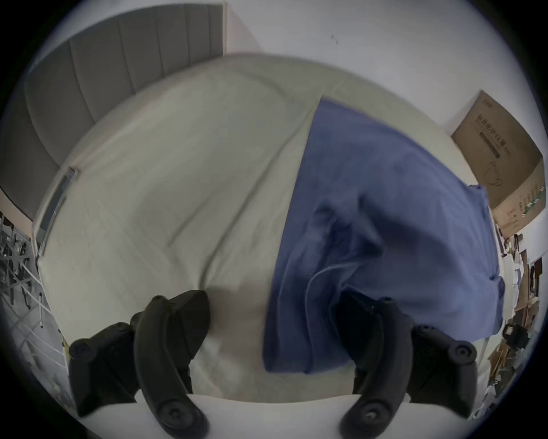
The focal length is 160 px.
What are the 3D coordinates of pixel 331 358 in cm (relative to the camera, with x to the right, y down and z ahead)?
(4.1, 9.8, 8.3)

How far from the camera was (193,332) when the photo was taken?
0.072 meters

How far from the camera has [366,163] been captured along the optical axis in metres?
0.170

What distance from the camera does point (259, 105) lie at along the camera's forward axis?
0.214 m

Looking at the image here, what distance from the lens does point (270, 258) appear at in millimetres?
115

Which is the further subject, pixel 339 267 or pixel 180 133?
pixel 180 133

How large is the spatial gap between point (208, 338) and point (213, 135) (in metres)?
0.206

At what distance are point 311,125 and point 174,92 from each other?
331 mm

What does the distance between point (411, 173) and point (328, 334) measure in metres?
0.234

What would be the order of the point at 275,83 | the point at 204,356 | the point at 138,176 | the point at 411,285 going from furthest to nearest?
1. the point at 275,83
2. the point at 138,176
3. the point at 411,285
4. the point at 204,356

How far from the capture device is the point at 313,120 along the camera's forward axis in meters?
0.202

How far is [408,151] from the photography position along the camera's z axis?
7.97 inches

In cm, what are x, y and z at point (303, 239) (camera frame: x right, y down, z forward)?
(2.2, 1.5, 12.2)

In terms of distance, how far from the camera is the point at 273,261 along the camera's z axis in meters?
0.114

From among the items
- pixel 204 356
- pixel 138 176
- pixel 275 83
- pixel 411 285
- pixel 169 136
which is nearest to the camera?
pixel 204 356

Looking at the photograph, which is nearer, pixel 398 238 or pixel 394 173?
pixel 398 238

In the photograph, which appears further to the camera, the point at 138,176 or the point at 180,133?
the point at 180,133

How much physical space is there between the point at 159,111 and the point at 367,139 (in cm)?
36.5

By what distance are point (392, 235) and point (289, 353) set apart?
0.135 meters

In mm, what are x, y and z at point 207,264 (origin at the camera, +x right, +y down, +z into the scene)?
(-48, 32, 108)

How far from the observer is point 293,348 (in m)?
0.087

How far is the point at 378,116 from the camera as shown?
26.2 cm

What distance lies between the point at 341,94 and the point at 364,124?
0.477 ft
